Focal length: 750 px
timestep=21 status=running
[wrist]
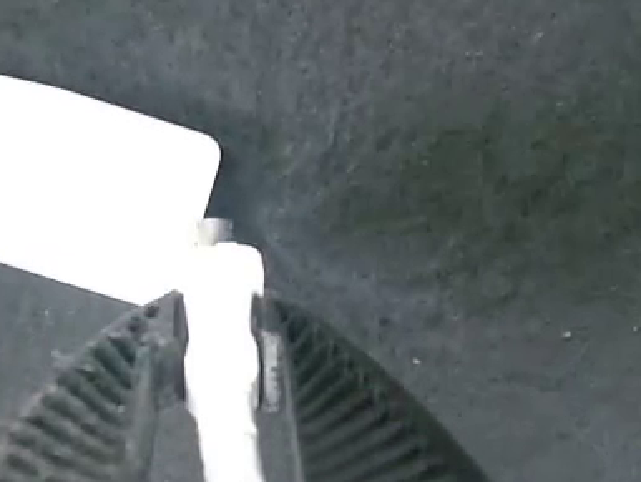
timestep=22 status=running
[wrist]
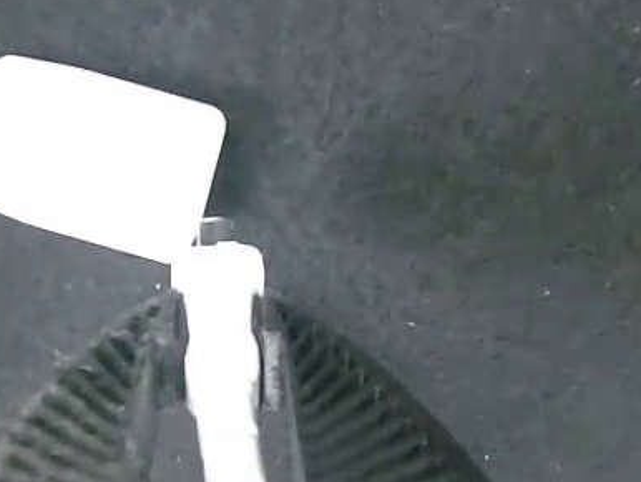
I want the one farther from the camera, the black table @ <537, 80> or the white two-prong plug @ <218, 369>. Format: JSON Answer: {"value": "black table"}
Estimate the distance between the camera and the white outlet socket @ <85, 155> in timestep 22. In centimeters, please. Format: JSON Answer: {"value_cm": 13.8}
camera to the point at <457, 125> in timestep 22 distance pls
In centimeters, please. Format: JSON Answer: {"value_cm": 15.7}
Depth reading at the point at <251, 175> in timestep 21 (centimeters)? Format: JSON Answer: {"value_cm": 14.3}
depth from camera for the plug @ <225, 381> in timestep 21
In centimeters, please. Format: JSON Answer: {"value_cm": 12.0}
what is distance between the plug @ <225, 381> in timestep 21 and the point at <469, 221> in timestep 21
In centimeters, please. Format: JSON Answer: {"value_cm": 5.8}
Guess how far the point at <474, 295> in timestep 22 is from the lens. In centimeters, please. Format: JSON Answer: {"value_cm": 17.5}
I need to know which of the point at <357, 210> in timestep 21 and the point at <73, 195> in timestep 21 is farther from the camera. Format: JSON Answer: {"value": "point at <357, 210> in timestep 21"}
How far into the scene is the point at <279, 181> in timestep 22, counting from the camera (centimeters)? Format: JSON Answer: {"value_cm": 16.2}
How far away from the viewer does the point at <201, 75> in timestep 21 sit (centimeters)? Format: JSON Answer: {"value_cm": 13.2}
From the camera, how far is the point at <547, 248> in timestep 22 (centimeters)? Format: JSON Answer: {"value_cm": 17.1}
